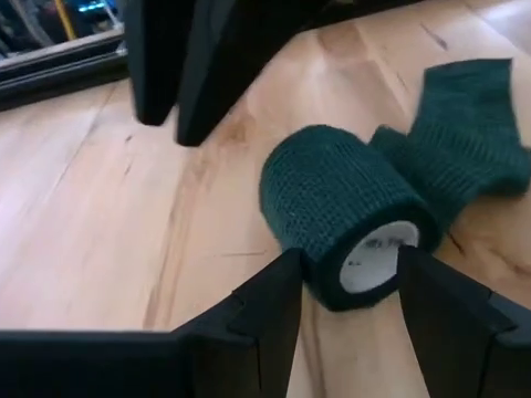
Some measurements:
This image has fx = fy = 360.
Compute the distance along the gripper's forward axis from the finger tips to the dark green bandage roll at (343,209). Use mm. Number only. 6
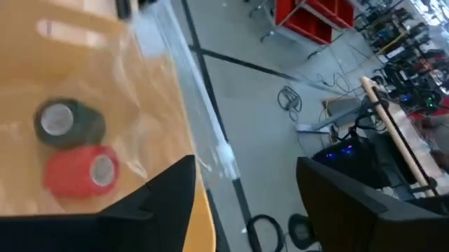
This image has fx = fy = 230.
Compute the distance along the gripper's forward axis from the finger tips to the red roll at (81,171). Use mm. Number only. 94
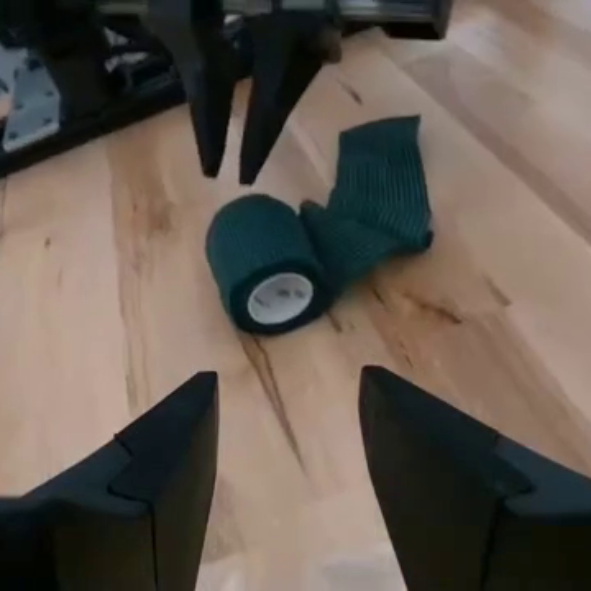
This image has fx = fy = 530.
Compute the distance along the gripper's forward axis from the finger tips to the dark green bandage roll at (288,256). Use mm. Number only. 132
